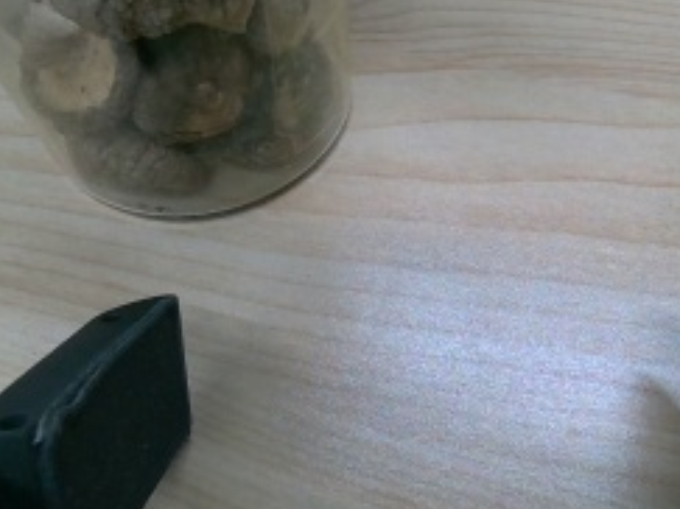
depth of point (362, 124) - 0.13 metres
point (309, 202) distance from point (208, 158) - 0.02 metres
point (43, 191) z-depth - 0.13 metres
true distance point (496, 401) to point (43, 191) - 0.10 metres
